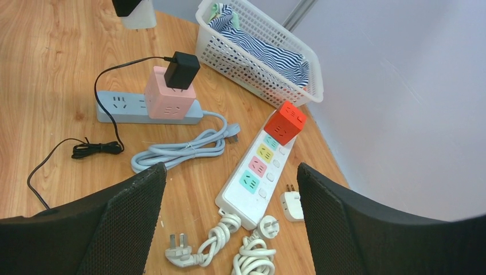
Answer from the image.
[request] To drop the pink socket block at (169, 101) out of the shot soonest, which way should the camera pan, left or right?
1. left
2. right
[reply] 2. right
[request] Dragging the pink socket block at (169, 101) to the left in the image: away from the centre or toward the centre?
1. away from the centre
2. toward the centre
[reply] 1. away from the centre
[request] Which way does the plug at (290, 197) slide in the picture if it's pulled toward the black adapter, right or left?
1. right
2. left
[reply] 2. left
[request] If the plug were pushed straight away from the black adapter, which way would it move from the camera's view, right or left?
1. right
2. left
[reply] 1. right
